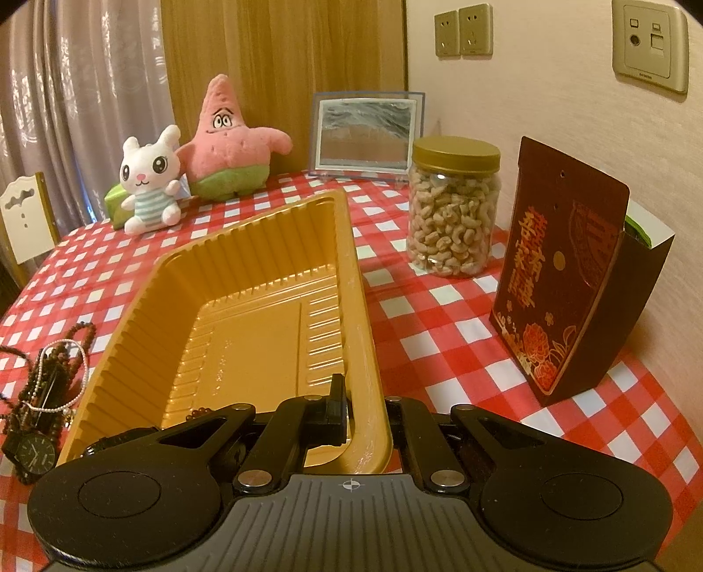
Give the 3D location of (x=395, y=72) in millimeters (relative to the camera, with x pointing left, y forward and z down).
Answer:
(-95, 574, -497)

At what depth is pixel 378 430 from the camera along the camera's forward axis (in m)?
0.092

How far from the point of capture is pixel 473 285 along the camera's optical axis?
329 millimetres

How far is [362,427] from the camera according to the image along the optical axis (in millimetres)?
94

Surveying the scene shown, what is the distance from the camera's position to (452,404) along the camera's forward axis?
22.3 cm

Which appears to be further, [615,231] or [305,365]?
[305,365]

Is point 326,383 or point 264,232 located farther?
point 264,232

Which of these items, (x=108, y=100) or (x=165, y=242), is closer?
(x=165, y=242)

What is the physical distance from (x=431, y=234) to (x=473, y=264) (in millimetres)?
57

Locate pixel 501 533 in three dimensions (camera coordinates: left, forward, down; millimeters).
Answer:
(-24, 39, 37)

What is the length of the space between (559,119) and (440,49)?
29.7 cm

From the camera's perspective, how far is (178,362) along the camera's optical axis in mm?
237

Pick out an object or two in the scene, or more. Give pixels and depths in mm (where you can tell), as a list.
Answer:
- black watch (33, 453)
- dark red box (567, 272): 166 mm
- cashew jar (452, 215): 301 mm
- yellow tray (245, 247): 280 mm
- white bunny (150, 181): 447 mm
- red checked cloth (440, 317): 296 mm

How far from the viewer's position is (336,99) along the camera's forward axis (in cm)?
53.3

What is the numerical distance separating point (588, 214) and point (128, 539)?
213mm

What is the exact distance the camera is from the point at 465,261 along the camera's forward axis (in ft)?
1.089

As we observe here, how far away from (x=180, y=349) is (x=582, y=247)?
0.296m

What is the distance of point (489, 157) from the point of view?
0.266 meters
